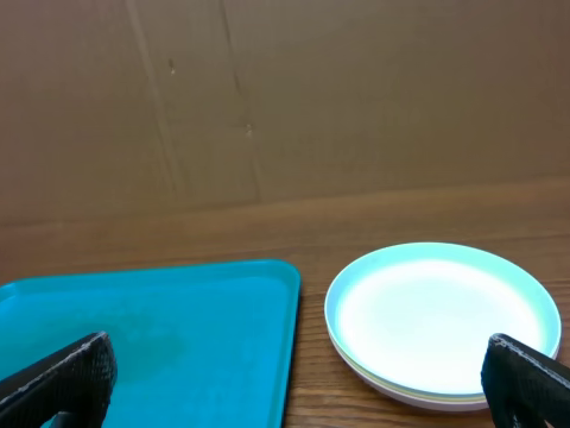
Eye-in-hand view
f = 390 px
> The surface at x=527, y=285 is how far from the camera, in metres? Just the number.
0.322
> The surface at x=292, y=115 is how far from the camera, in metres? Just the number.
0.583
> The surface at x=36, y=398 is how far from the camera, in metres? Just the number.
0.069
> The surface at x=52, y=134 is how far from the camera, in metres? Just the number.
0.669
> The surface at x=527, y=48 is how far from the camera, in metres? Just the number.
0.486
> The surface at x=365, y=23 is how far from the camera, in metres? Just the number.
0.509
